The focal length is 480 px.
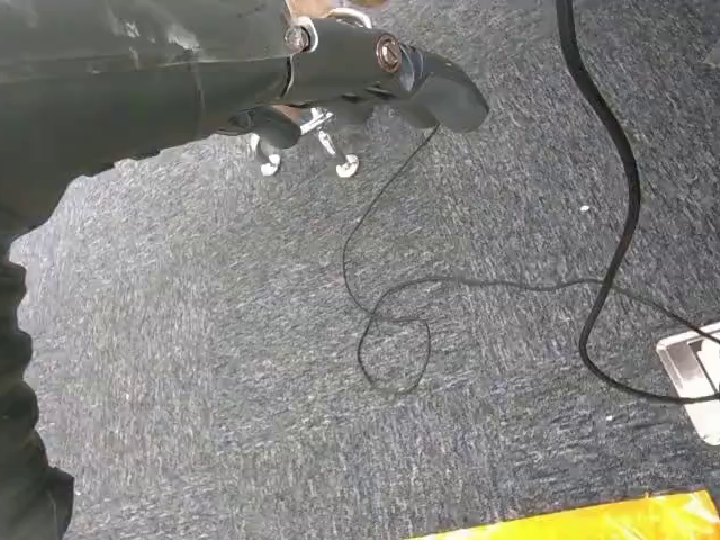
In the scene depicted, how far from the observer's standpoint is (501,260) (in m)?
0.668

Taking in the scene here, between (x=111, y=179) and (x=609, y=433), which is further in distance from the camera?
(x=111, y=179)

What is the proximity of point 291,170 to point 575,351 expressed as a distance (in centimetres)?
62.4

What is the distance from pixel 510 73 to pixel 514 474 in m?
0.597

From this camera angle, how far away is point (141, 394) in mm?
966

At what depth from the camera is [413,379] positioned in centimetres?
67.3

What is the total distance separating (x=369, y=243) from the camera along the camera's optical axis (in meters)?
0.798

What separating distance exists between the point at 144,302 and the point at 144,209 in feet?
0.851

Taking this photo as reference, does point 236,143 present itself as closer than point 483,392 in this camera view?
No

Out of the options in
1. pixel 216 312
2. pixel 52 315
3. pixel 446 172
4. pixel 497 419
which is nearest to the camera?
pixel 497 419

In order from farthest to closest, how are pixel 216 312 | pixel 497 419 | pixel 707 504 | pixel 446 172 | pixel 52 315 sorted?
1. pixel 52 315
2. pixel 216 312
3. pixel 446 172
4. pixel 497 419
5. pixel 707 504

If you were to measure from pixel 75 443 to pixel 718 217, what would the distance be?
3.947 ft

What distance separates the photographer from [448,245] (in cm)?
72.0

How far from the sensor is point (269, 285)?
88.3 centimetres

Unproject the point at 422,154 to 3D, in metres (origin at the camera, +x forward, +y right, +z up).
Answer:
(0.806, 0.104, 0.193)

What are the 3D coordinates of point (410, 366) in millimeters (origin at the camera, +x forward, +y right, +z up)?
(684, 71, -136)

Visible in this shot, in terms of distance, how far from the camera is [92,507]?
3.062ft

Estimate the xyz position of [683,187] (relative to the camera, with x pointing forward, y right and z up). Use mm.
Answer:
(577, 392, 100)

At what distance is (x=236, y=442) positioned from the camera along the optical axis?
0.801 m

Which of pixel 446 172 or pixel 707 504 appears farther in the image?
pixel 446 172

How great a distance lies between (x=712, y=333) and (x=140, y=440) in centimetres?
94.1

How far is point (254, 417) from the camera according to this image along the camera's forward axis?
797mm

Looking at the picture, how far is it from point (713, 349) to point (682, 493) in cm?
15.1
